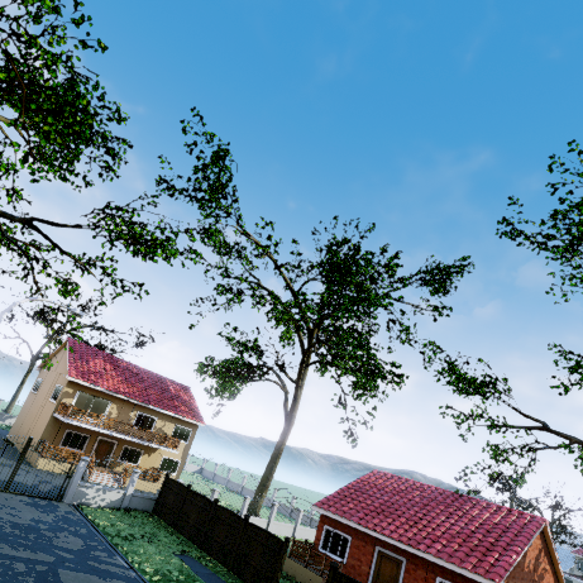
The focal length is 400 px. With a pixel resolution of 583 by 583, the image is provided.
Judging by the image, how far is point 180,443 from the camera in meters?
34.0

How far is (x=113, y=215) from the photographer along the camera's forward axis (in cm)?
1522

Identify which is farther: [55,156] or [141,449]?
[141,449]

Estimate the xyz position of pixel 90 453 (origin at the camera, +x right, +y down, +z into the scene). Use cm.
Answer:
(-1652, 1336, 3153)

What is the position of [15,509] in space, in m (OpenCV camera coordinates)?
(-12.86, 10.17, 17.57)

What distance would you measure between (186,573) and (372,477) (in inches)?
565

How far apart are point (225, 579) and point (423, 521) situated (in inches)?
421

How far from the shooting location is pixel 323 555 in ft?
66.7

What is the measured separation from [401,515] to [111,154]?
942 inches

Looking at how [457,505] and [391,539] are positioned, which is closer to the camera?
[391,539]

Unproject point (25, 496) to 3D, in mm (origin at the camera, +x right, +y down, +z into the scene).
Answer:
(-14021, 10848, 19960)

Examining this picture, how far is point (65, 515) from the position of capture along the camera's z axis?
751 inches

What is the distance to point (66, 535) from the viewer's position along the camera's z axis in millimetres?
16447

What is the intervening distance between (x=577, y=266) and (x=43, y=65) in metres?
21.9

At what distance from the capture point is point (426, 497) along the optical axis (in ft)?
77.5

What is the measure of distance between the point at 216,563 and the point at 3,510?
1016 centimetres

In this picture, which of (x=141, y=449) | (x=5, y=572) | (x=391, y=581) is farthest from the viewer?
(x=141, y=449)

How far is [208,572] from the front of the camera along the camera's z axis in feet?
57.4

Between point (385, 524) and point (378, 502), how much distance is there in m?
2.34

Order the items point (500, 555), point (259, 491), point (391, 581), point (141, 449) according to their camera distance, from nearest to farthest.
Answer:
point (500, 555)
point (391, 581)
point (141, 449)
point (259, 491)

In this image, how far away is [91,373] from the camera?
108 ft

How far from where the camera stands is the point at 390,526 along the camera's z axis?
2066 cm

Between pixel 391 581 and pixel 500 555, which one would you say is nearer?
pixel 500 555
